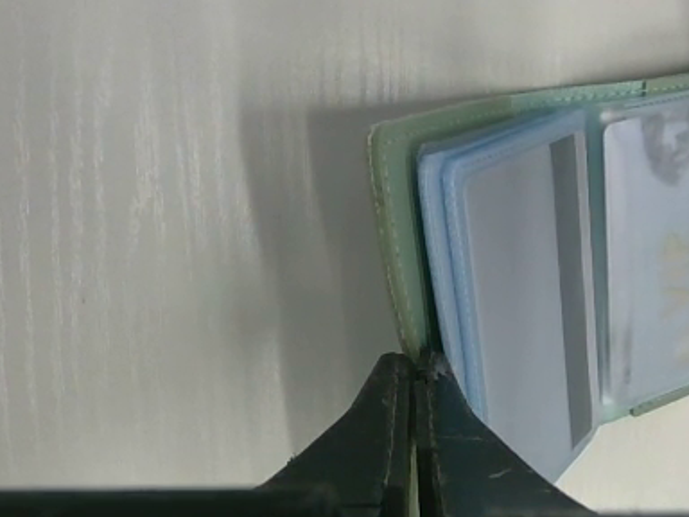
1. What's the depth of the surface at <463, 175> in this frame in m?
0.141
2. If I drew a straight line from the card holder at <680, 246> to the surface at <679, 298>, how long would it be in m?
0.016
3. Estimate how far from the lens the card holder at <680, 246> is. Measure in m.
0.195
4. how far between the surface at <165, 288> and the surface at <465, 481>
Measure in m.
0.095
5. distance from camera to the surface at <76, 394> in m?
0.153
